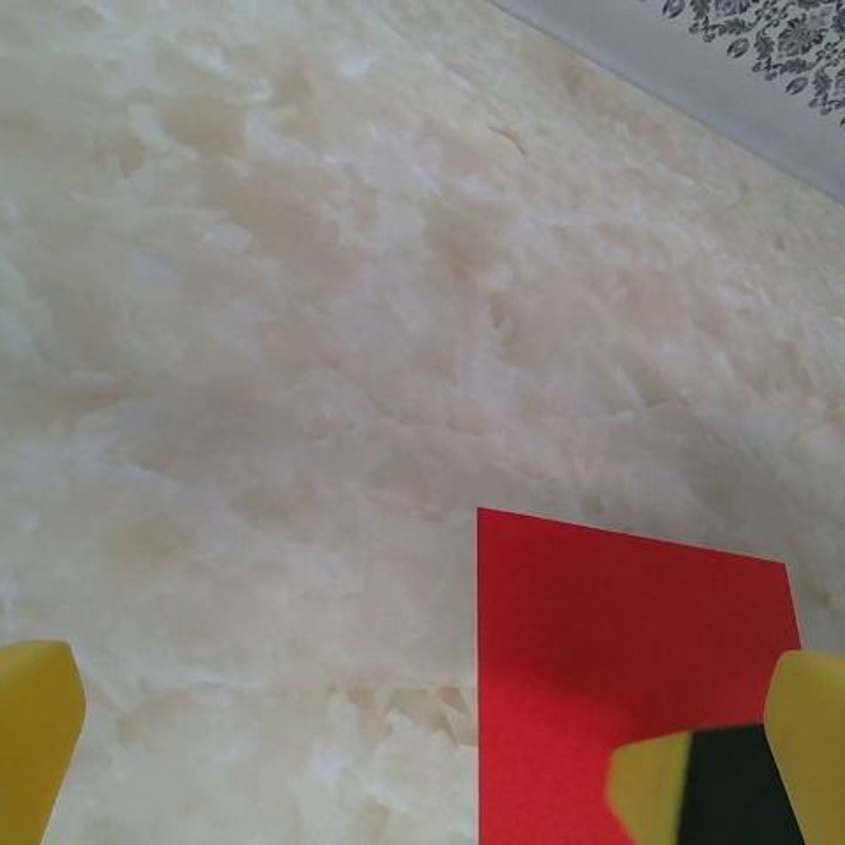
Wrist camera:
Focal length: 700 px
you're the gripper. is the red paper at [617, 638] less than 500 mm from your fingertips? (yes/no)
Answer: yes
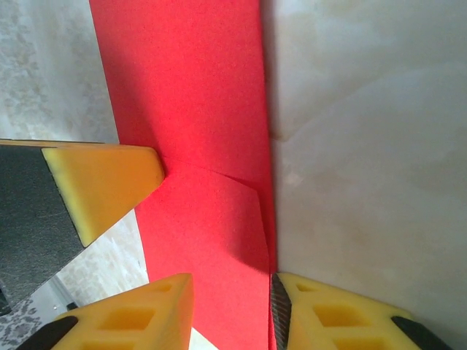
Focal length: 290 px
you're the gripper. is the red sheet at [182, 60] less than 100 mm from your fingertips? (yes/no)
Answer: yes
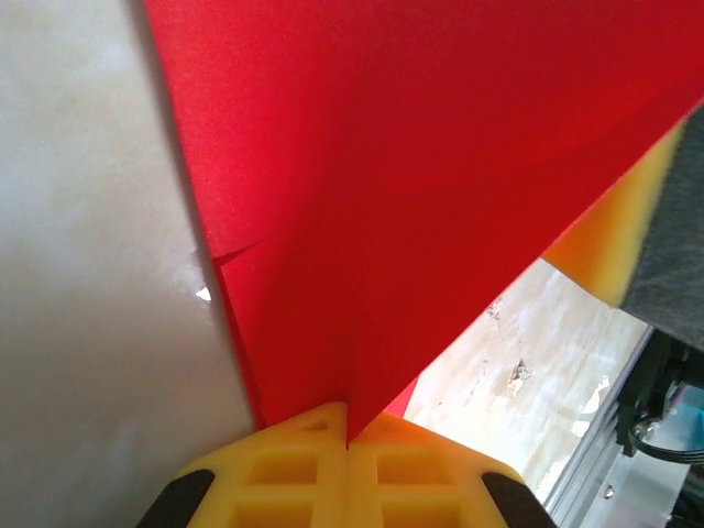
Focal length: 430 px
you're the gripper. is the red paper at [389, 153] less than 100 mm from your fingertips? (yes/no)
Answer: yes
